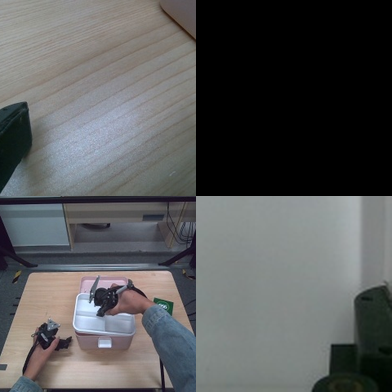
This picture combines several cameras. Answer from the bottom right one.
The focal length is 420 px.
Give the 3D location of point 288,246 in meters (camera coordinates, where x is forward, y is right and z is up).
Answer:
(0.198, -0.002, 0.022)

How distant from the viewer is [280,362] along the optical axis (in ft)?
0.656

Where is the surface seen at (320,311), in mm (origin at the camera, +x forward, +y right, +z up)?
(196, 13, -8)

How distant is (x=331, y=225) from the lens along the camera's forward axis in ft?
0.635

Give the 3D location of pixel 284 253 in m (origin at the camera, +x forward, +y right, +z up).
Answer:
(0.198, -0.004, 0.019)

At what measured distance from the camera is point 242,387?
203mm

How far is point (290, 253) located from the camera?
0.198 meters

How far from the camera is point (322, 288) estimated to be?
19.5 centimetres

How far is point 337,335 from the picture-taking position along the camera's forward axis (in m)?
0.194

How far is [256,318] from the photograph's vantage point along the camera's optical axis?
0.202 metres

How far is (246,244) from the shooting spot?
0.659ft

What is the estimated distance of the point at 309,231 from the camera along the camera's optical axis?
19.6cm
